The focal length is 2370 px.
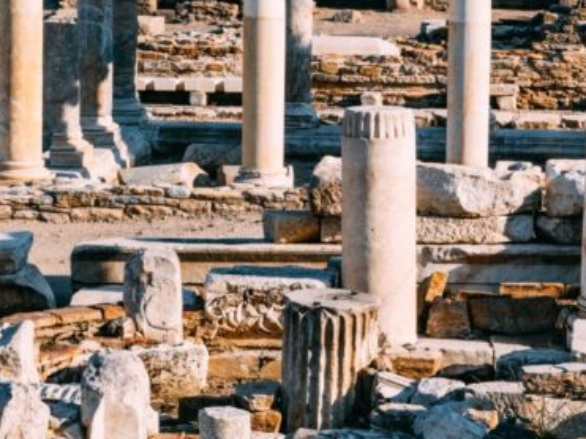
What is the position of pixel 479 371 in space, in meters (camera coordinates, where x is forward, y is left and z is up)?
(14.59, -1.15, -0.94)

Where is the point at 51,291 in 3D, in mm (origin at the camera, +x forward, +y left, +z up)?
(16943, 1697, -502)

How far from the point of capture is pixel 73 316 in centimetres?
1602

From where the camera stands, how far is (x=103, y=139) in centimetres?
2263

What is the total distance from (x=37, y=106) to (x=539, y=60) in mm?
7602

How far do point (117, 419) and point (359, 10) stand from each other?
23749 millimetres

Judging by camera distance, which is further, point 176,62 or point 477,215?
point 176,62

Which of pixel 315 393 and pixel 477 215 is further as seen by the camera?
pixel 477 215

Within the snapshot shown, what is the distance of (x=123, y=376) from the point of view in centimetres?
1355

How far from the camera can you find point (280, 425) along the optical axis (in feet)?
46.8

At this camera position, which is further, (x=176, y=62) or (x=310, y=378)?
(x=176, y=62)

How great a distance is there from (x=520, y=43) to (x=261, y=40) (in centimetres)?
803

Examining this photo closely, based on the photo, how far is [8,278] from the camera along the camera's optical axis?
16551 millimetres

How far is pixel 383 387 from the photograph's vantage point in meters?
14.0

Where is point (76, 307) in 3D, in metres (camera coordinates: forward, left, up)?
(16.32, 1.46, -0.59)

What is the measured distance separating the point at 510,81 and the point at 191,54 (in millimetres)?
4092

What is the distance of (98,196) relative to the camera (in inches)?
818

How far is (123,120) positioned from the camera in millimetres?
24105

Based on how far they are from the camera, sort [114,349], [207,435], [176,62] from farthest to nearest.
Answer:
[176,62], [114,349], [207,435]

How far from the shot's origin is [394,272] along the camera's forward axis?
15602mm

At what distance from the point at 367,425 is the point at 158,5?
79.0 ft

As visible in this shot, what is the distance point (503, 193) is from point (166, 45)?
12.0 metres

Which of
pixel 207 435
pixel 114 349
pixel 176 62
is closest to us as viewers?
pixel 207 435
